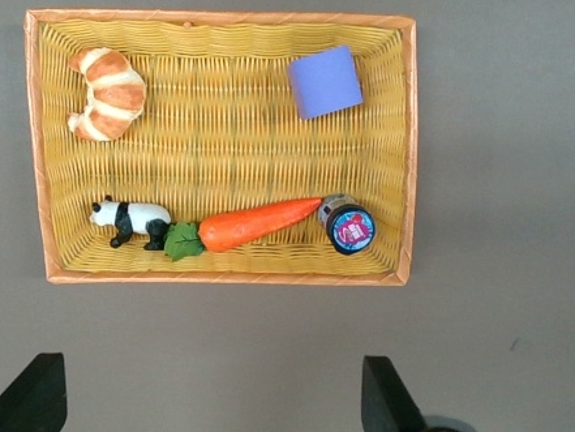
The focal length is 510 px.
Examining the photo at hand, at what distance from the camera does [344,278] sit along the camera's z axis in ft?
1.829

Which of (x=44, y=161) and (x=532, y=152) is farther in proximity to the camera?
(x=532, y=152)

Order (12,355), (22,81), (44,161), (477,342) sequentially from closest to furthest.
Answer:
(44,161) → (22,81) → (12,355) → (477,342)

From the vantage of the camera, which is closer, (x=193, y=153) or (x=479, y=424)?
(x=193, y=153)

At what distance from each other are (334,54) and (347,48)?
0.051 ft

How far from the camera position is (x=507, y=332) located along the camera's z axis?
2.179 ft

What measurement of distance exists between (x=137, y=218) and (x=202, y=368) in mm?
213

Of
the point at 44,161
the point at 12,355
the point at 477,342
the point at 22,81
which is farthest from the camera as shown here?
the point at 477,342

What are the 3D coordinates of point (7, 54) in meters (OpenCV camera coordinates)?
(-0.315, -0.182, 0.534)

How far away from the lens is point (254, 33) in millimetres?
517

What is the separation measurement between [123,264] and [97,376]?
17.1 cm

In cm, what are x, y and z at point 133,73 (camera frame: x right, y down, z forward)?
(-16.3, -15.1, 51.8)

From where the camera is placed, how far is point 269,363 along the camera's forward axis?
64.0 centimetres

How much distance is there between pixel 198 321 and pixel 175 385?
9.0 cm

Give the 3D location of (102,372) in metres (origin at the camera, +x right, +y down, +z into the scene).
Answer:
(-0.231, 0.195, 0.619)

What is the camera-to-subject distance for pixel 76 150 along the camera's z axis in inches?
21.56

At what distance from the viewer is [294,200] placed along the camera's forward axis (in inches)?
23.14

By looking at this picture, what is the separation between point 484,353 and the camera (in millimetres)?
667

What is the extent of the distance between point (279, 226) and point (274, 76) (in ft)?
0.557

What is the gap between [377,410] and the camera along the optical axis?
0.136m

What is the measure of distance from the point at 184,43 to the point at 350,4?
19.2 centimetres

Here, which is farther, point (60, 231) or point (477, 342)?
point (477, 342)

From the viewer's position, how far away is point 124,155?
0.564 meters
